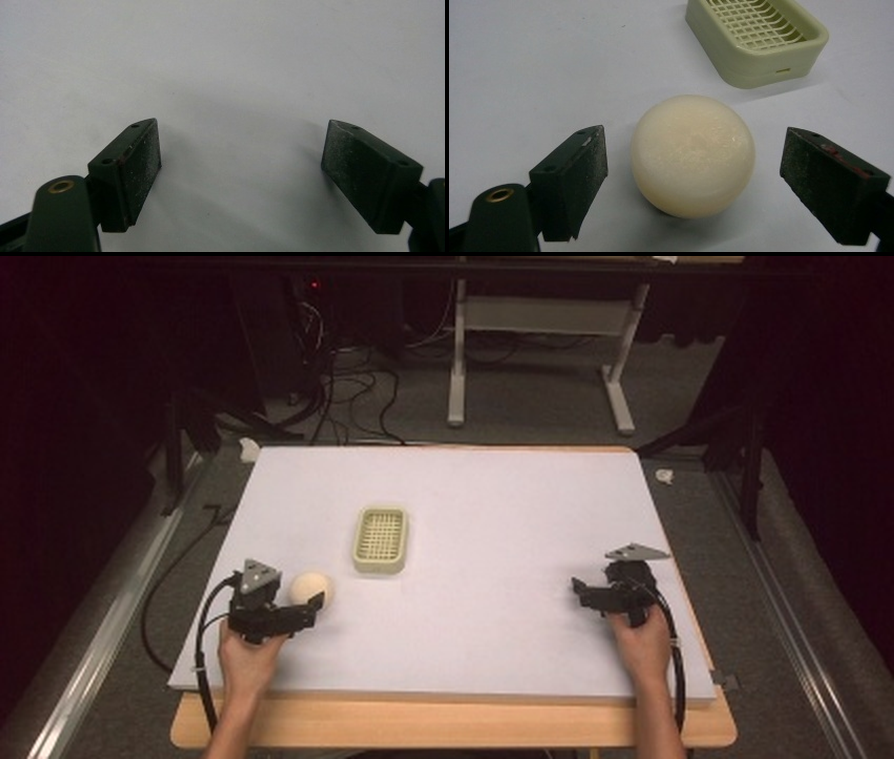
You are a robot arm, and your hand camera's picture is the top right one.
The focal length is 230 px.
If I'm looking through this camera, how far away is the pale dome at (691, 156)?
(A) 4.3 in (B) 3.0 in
A
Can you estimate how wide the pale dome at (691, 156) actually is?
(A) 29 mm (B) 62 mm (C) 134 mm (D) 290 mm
B
